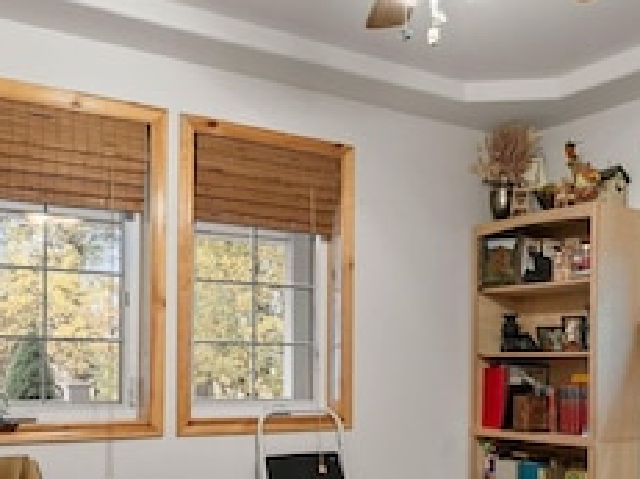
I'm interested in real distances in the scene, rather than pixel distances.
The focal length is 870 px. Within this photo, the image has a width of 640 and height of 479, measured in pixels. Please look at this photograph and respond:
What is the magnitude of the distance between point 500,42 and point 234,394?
6.47 feet

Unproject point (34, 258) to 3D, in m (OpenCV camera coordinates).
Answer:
(-1.14, 0.09, 3.64)

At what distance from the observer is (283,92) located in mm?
4218

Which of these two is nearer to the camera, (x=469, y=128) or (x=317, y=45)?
(x=317, y=45)

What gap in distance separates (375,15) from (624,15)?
1288mm

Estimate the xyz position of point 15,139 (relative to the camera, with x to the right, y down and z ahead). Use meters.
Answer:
(-1.16, -0.36, 3.56)

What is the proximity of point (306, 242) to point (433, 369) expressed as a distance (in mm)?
938

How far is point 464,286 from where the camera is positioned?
4646mm

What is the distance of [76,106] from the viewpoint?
3.69 metres

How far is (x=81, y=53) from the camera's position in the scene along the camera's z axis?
12.3ft

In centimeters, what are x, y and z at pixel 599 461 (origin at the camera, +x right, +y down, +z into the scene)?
(128, 101, 379)

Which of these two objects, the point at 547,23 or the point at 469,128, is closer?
the point at 547,23

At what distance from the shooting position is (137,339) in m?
3.75

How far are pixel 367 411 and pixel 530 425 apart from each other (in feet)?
2.72

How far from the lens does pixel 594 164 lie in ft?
14.6

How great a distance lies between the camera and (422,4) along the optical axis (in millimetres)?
3610

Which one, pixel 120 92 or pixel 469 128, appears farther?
pixel 469 128

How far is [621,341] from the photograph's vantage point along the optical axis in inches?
156

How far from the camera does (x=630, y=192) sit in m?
4.21

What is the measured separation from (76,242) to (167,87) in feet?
2.53

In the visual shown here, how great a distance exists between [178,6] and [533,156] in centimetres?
202
